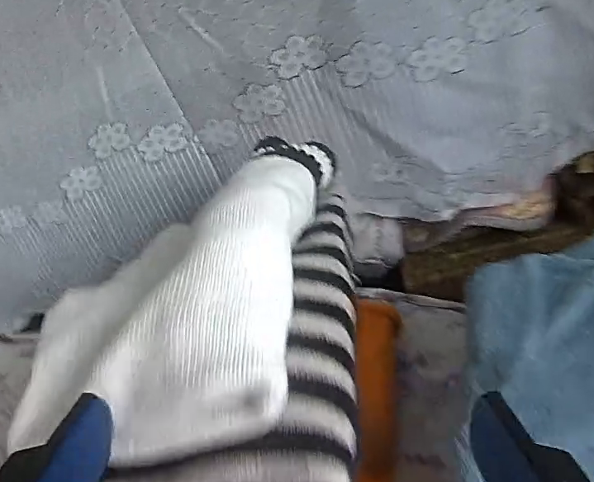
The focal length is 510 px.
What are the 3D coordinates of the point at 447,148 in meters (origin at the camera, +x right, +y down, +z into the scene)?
(0.131, -0.081, 0.427)

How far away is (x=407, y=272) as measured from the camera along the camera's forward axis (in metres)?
0.49

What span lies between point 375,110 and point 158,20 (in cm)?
22.4

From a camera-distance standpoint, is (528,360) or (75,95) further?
(75,95)

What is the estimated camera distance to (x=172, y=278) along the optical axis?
0.663 feet

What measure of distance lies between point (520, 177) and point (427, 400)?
218 mm

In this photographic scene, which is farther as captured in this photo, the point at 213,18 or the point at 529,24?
the point at 213,18

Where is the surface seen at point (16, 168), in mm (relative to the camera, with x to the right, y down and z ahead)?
(-325, -87, 522)

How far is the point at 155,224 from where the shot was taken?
540mm

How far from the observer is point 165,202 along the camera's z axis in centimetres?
52.8

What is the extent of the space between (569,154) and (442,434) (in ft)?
0.87

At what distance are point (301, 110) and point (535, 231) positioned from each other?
0.841ft

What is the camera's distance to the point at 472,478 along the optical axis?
203 mm

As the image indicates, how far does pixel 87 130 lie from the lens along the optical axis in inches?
19.70

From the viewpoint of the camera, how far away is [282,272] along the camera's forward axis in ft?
0.70

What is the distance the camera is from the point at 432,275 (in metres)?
0.47

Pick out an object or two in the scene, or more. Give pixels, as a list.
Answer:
- black-striped cuff (305, 158)

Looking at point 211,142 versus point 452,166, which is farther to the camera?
point 211,142
